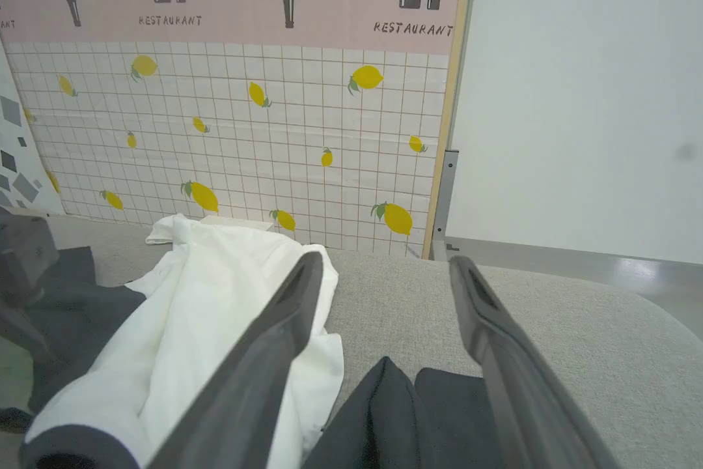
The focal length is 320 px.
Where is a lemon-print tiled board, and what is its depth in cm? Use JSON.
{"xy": [279, 134], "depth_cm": 86.8}
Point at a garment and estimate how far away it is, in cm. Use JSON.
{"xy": [447, 434], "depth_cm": 19.6}
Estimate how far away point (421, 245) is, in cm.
94.4
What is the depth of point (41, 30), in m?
0.834
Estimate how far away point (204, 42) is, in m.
0.792
